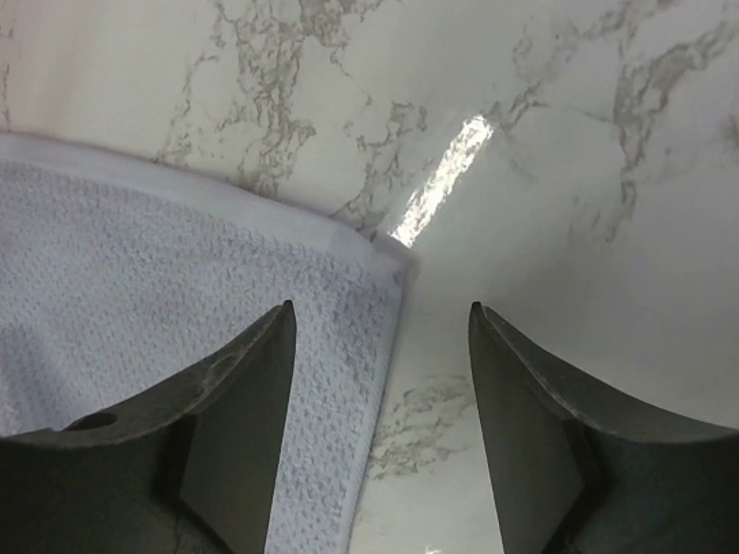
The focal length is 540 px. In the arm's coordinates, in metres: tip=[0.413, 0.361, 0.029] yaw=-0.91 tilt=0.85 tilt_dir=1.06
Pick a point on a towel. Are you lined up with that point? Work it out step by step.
Towel: at (109, 269)
Where the gripper would land if lowered vertically: (401, 310)
Gap right in the image ≈ -0.130 m
Gap up in the image ≈ 0.006 m
Image right, in the arm's axes = (cos(yaw), sin(yaw)) = (cos(-0.91), sin(-0.91)) = (0.614, -0.790)
Image up, in the arm's axes = (-sin(yaw), cos(yaw)) = (0.790, 0.614)
Move = gap right × image right + gap up × image up = -0.130 × (0.614, -0.790) + 0.006 × (0.790, 0.614) = (-0.075, 0.106) m
New position = tip + move = (0.413, 0.361) + (-0.075, 0.106) = (0.338, 0.467) m
Length of the move = √((-0.075)² + 0.106²) = 0.130 m
Lined up (within 0.02 m)? 0.130 ≥ 0.02, so no
